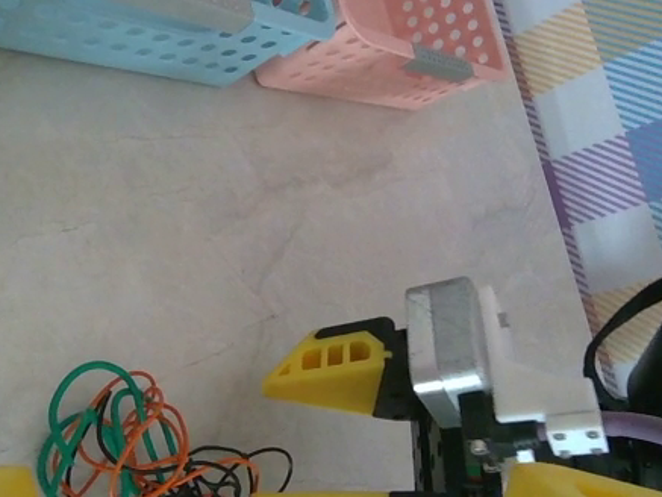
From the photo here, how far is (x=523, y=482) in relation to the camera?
9.0 centimetres

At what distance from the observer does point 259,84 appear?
38.8cm

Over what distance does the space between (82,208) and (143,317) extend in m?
0.059

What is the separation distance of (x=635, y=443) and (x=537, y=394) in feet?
0.279

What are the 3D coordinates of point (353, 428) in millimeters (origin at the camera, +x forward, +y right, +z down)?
(364, 14, 110)

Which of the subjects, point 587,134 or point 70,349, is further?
point 587,134

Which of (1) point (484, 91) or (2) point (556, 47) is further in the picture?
(2) point (556, 47)

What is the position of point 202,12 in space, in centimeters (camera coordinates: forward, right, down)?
(25.0, -5.5, -10.0)

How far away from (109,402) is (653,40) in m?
0.730

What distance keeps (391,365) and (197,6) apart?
0.571 ft

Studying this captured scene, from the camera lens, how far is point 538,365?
22.58 inches

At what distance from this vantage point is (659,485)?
0.239 metres

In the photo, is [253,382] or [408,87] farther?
[408,87]

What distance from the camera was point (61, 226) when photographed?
25.8cm

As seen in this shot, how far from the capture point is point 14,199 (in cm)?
24.5

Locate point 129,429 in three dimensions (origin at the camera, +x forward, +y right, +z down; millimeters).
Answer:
(248, -87, 79)

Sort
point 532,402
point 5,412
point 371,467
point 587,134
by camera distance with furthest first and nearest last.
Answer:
point 587,134, point 371,467, point 5,412, point 532,402

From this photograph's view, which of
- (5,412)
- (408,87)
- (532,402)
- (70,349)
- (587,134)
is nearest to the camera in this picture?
(532,402)

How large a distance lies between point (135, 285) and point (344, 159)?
0.673 ft

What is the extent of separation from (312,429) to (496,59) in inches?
12.73

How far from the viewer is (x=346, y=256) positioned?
0.406 metres

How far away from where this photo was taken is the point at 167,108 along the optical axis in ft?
1.063

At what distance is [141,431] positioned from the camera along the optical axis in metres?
0.239
